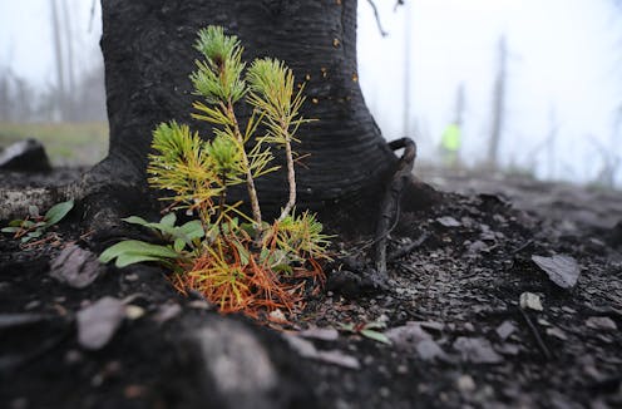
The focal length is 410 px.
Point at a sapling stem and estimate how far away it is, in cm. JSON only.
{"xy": [246, 168], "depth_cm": 35.2}
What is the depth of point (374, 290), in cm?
38.0
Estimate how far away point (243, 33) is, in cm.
45.5
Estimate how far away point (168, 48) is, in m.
0.460
